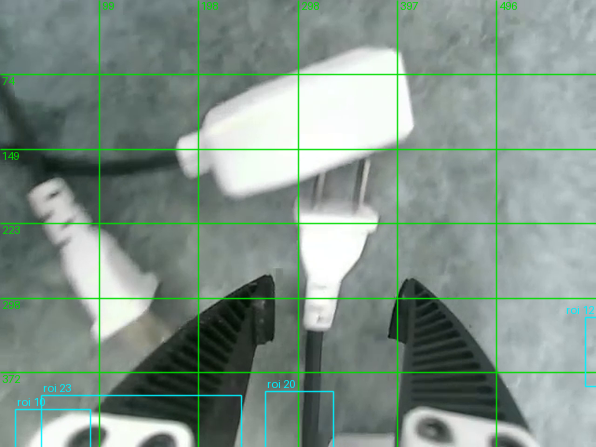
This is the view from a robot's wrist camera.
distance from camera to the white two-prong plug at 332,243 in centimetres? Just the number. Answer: 12.3
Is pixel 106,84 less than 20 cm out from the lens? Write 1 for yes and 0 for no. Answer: 1
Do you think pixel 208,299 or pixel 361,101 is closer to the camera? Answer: pixel 361,101
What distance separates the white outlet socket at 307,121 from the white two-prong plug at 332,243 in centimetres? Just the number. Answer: 3.9
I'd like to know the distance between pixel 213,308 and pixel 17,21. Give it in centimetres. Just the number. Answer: 8.9
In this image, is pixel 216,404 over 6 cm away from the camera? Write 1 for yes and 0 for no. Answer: 1
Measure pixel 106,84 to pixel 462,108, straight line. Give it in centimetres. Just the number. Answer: 10.4
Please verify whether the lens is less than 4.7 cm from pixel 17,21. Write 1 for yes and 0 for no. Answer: 0
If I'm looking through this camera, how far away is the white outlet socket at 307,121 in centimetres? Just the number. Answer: 9.8
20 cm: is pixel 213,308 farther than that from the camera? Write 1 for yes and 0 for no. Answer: 0
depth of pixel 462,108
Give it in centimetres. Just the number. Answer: 13.2
